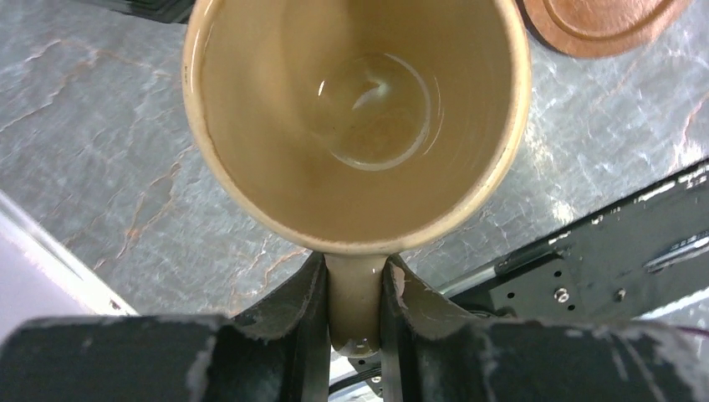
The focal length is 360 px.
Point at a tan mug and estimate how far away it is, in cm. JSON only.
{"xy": [358, 96], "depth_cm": 16.1}
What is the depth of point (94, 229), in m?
0.267
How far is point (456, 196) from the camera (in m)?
0.102
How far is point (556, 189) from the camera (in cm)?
26.7
